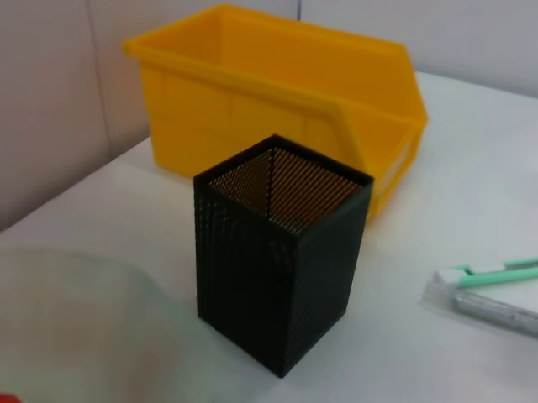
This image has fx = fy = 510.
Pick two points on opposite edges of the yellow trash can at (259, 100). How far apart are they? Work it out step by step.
True size ~ 23.6 cm
Endpoints: (142, 77), (420, 133)
Size in pixels = sqrt((420 - 142)**2 + (133 - 77)**2) = 284 px
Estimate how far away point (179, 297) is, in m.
0.346
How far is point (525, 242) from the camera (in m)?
0.420
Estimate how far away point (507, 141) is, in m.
0.559
